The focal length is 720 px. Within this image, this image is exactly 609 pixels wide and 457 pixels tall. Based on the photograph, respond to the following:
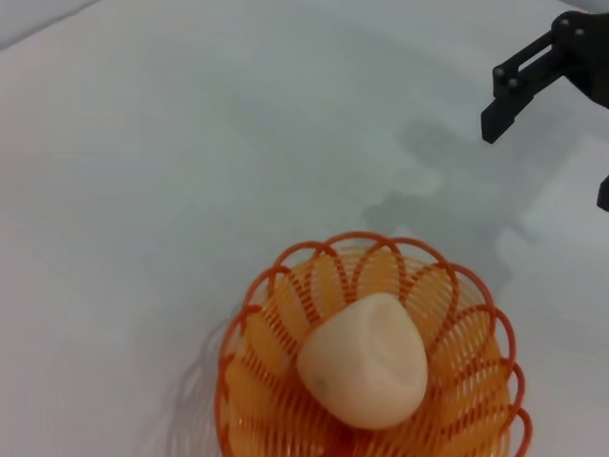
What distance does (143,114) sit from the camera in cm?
48.5

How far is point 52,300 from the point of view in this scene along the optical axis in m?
0.360

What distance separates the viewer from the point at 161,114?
490 mm

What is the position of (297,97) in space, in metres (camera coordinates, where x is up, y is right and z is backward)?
(0.100, -0.005, -0.545)

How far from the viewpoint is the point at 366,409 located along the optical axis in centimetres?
30.0

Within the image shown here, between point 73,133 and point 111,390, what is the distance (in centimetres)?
19.1

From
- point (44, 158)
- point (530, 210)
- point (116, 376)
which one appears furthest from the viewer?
point (530, 210)

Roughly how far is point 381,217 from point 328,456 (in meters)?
0.189

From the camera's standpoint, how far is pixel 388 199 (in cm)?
48.2

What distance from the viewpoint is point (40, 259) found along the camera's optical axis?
37.6 centimetres

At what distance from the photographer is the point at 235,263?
40.8cm

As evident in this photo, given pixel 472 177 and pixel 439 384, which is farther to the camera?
pixel 472 177

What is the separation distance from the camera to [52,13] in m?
0.534

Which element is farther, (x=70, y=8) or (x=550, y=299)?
(x=70, y=8)

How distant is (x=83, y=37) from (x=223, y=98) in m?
0.116

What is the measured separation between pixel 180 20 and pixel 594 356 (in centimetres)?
39.9

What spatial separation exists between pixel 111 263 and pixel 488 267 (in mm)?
230

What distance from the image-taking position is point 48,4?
20.70 inches

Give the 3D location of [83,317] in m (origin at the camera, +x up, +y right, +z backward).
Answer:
(-0.044, -0.110, -0.357)

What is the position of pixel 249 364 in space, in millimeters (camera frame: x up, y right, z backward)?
(-60, -24, -314)

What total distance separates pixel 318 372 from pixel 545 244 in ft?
0.794

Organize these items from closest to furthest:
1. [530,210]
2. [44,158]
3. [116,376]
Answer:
[116,376]
[44,158]
[530,210]

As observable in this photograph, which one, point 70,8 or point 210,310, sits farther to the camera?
point 70,8
